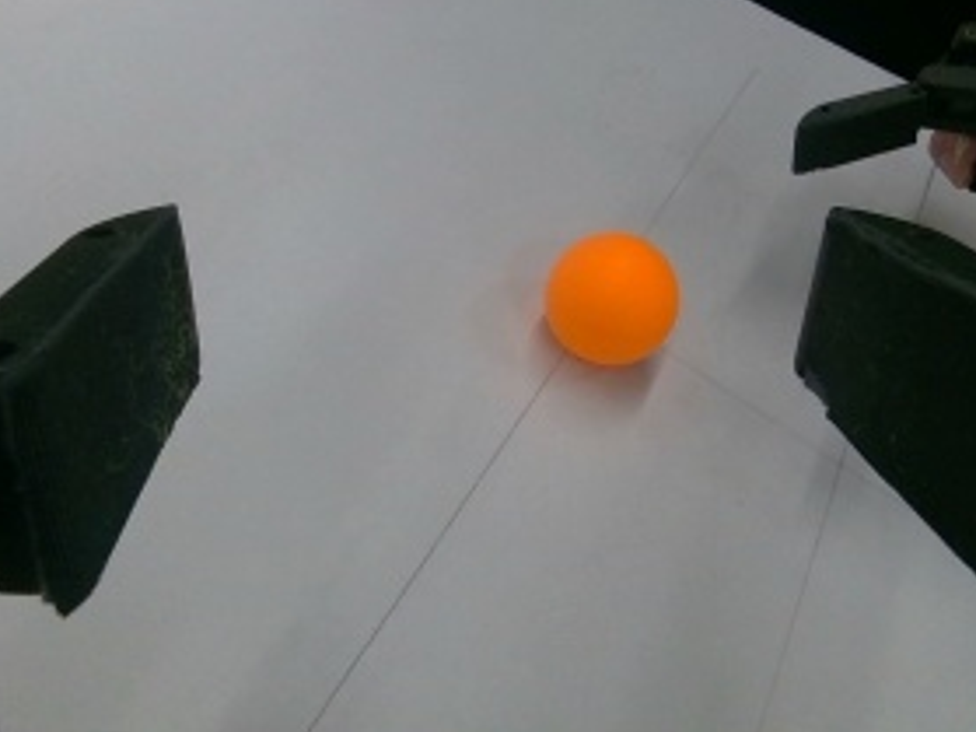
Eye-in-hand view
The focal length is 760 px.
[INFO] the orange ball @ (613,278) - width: 3.7 cm
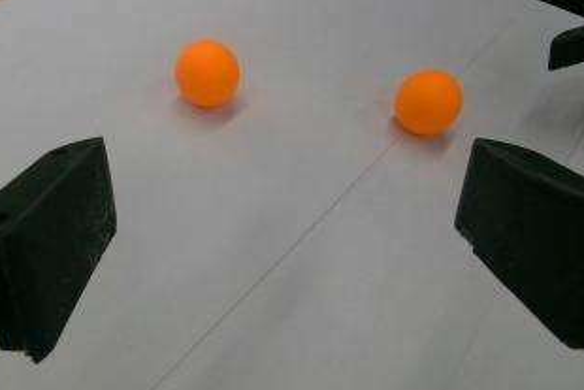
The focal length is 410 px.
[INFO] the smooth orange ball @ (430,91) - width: 3.8 cm
